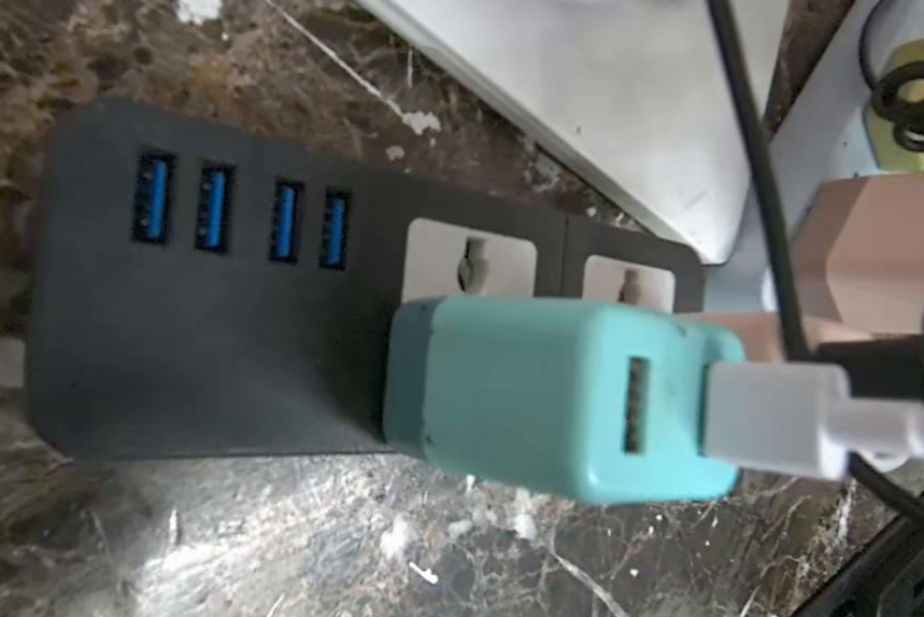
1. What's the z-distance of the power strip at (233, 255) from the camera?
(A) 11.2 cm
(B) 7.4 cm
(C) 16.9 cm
A
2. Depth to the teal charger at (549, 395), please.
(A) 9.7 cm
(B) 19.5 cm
A
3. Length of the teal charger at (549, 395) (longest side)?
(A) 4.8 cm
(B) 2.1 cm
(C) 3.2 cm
A
